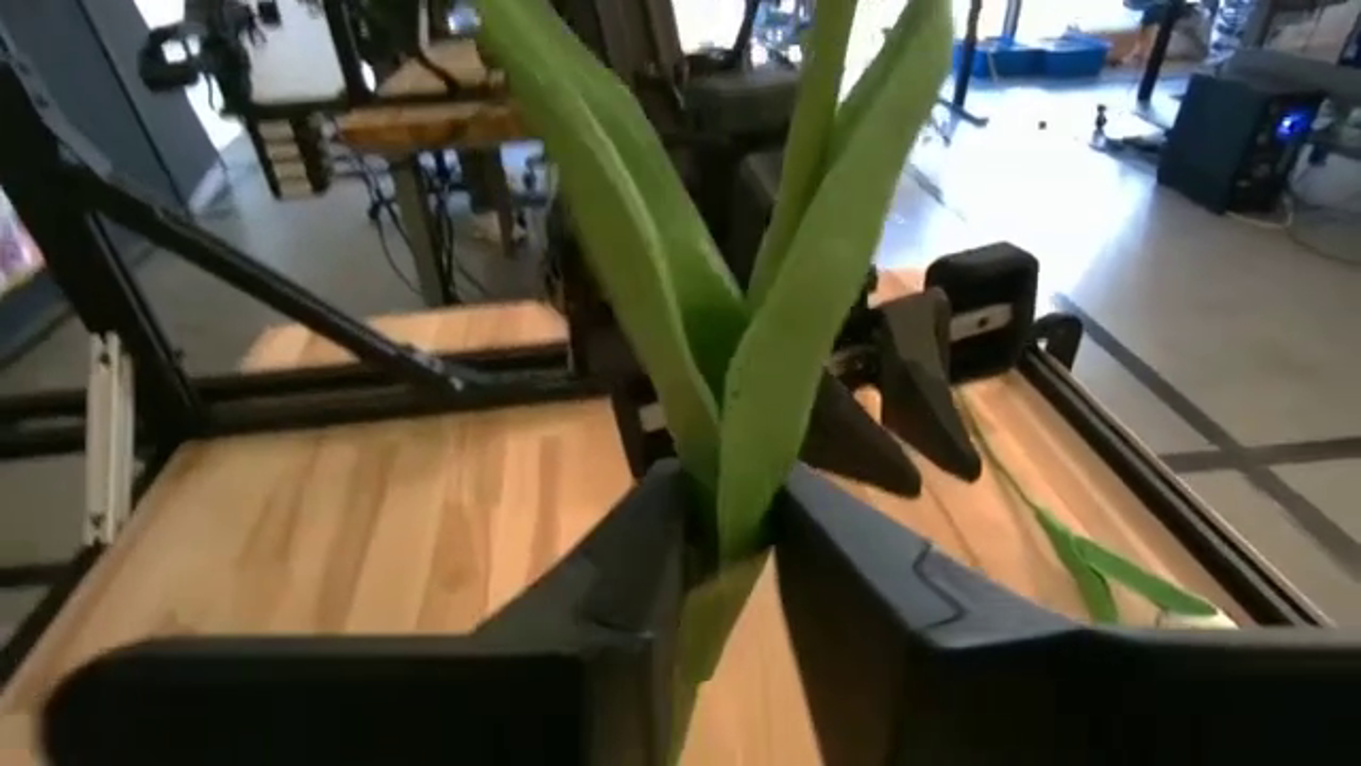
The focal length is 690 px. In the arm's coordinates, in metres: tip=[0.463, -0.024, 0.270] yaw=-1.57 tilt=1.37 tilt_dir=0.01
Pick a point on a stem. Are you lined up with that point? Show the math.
Stem: at (732, 501)
Spot straight below the gripper: (743, 492)
Gap right in the picture ≈ -0.002 m
Gap up in the picture ≈ -0.009 m
Picture right, in the arm's axes = (cos(yaw), sin(yaw)) = (cos(-1.57), sin(-1.57)) = (0.001, -1.000)
Picture up, in the arm's axes = (-sin(yaw), cos(yaw)) = (1.000, 0.001)
Move = gap right × picture right + gap up × picture up = -0.002 × (0.001, -1.000) + (-0.009) × (1.000, 0.001) = (-0.009, 0.002) m
New position = tip + move = (0.463, -0.024) + (-0.009, 0.002) = (0.454, -0.022) m
Distance to move = √((-0.009)² + 0.002²) = 0.009 m
Lined up (within 0.02 m)? 0.009 < 0.02, so yes
